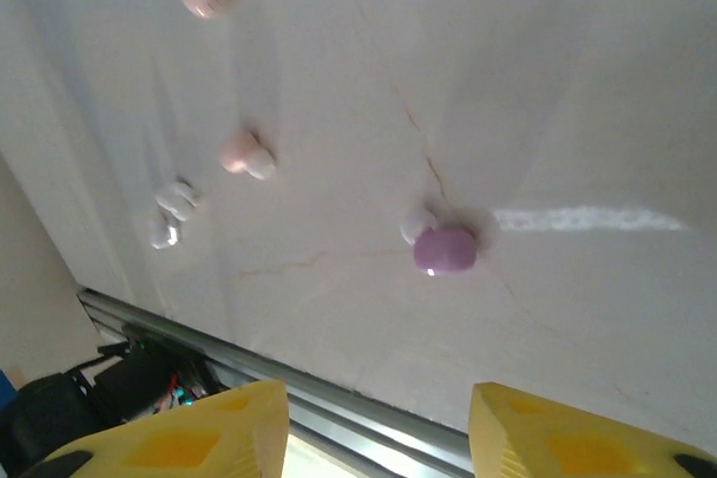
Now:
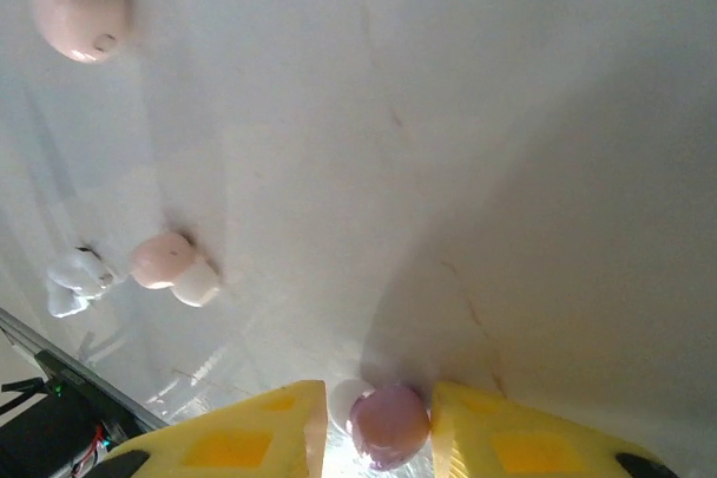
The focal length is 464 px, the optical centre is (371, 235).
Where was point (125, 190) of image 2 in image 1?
[214, 115]
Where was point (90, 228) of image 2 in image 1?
[186, 160]
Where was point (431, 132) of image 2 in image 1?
[375, 11]
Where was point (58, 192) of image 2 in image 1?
[164, 138]
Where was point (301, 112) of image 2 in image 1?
[317, 20]
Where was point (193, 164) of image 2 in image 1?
[260, 76]
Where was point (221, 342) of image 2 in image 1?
[276, 220]
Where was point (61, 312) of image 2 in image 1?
[160, 243]
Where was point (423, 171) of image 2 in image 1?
[375, 34]
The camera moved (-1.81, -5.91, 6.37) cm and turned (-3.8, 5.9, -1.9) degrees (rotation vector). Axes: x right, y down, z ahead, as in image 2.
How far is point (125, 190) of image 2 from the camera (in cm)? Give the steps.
In image 1: (214, 115)
Lens distortion: small
Without the rotation = (214, 115) rotated by (3.8, -5.9, 1.9) degrees = (160, 69)
Shift in y = 69 − 190 = -121 px
Pixels from centre = 69 − 235 = -166 px
Depth = (focal length × move down − pixels from centre × move ahead) / shift = (464 × (-5.91) − (-166) × 6.37) / (-121) = (-2742.24 − (-1057.42)) / (-121) = -1684.82 / (-121) = 13.9 cm
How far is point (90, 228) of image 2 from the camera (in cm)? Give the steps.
In image 1: (186, 160)
Lens distortion: small
Without the rotation = (186, 160) rotated by (3.8, -5.9, 1.9) degrees = (128, 116)
Shift in y = 116 − 228 = -112 px
Pixels from centre = 116 − 235 = -119 px
Depth = (focal length × move down − pixels from centre × move ahead) / shift = (464 × (-5.91) − (-119) × 6.37) / (-112) = (-2742.24 − (-758.03)) / (-112) = -1984.21 / (-112) = 17.7 cm
